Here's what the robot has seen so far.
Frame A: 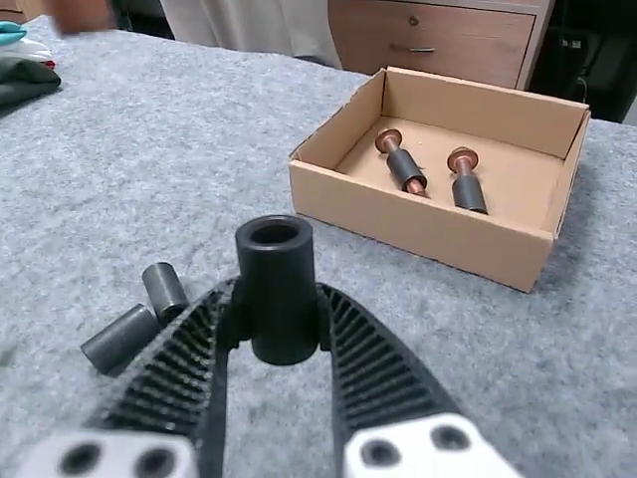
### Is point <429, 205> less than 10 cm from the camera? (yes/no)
no

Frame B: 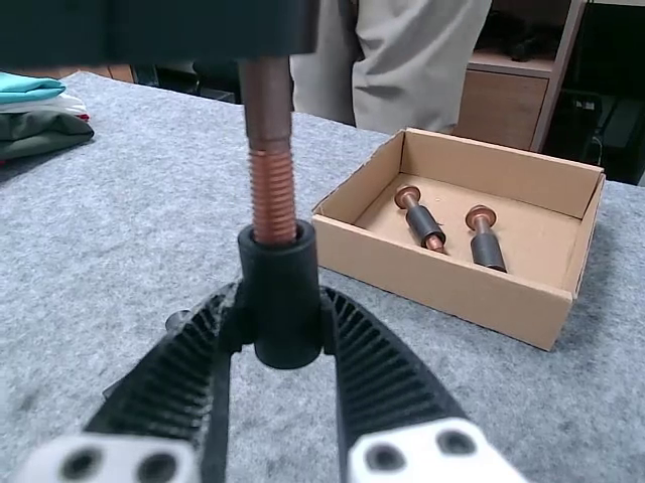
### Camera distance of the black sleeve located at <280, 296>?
11.5 cm

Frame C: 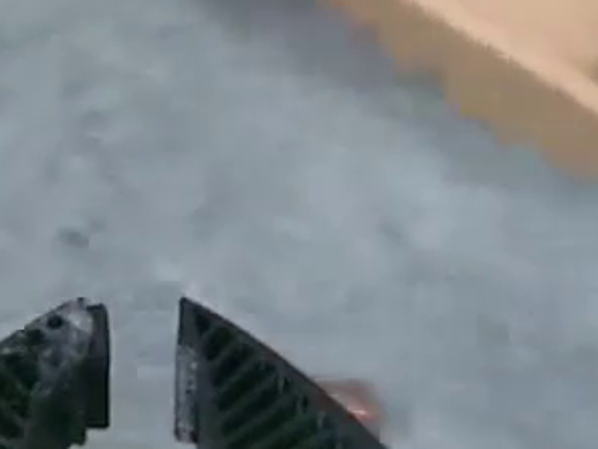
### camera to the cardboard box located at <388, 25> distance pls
23.2 cm

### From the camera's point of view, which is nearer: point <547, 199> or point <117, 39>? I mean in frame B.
point <117, 39>

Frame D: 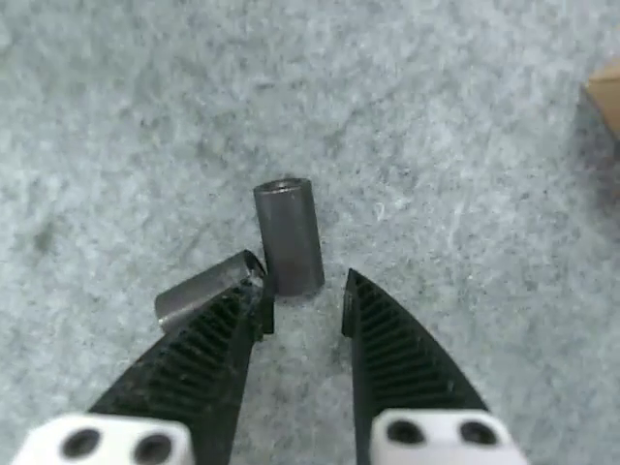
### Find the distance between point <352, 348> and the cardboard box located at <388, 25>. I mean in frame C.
8.3 cm

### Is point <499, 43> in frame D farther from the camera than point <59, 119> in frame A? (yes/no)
no

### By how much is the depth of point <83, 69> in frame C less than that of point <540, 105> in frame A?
7.9 cm

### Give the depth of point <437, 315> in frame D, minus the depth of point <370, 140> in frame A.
-20.5 cm

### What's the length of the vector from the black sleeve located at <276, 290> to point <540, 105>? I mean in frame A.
28.2 cm

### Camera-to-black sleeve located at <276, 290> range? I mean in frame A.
11.6 cm

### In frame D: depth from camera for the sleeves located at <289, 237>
12.9 cm

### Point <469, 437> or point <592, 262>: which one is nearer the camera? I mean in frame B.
point <469, 437>

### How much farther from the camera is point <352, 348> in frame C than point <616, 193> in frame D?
10.4 cm

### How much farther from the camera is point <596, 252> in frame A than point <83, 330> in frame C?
14.2 cm

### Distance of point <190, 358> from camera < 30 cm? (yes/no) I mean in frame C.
yes

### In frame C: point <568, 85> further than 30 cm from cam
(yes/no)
no

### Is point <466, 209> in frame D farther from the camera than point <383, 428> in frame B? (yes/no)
yes

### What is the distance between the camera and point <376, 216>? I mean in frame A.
26.3 cm

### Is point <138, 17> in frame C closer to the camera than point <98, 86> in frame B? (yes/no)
yes

